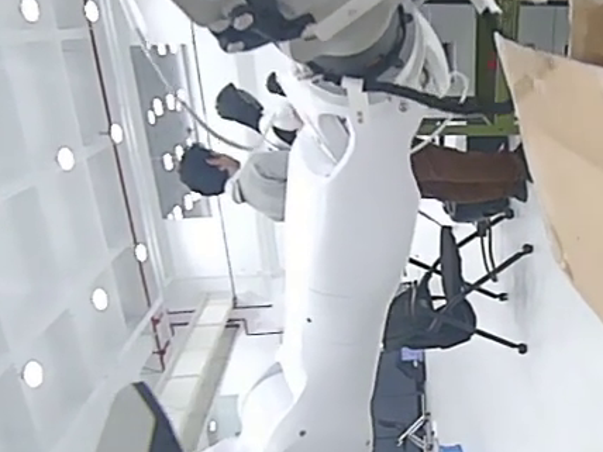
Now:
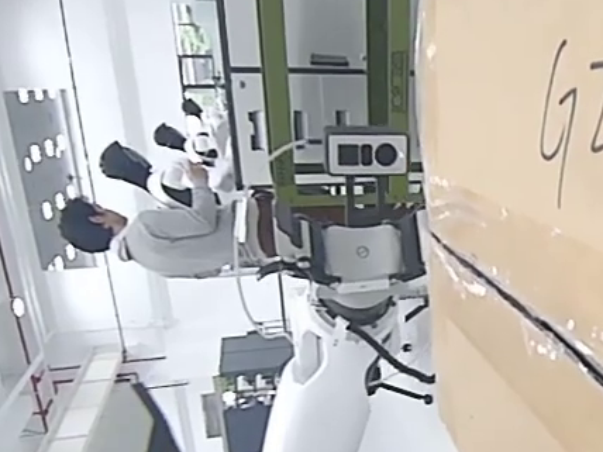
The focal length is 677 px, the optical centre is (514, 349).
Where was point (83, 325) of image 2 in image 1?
[198, 272]
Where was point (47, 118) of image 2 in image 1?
[169, 73]
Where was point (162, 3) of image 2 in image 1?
out of view
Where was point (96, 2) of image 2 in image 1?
out of view
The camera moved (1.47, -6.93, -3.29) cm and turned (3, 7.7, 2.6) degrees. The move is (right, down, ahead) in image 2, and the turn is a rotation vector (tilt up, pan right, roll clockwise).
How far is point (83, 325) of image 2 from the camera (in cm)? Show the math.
Match in image 1: (198, 272)
Lens distortion: small
Corrected for the turn = (198, 272) rotated by (-3, -7.7, -2.6) degrees = (78, 321)
Shift in x = 78 - 83 = -5 px, too small to triangulate
Estimated depth ~ 675.5 cm
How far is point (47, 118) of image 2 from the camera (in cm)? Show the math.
Match in image 1: (169, 73)
Lens distortion: too large to triangulate
Estimated depth ~ 653.6 cm
